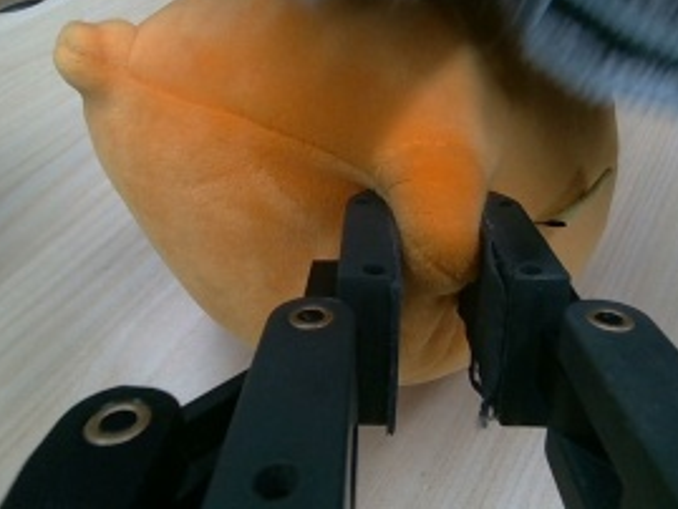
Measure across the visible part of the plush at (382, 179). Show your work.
Physical size ≈ 12.9 cm
Edge pixels: (83, 105), (599, 234)
Size in pixels = √((599 - 83)² + (234 - 105)²) = 532 px
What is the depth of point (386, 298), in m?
0.076
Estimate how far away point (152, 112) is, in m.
0.118
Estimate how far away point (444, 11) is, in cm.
10.2
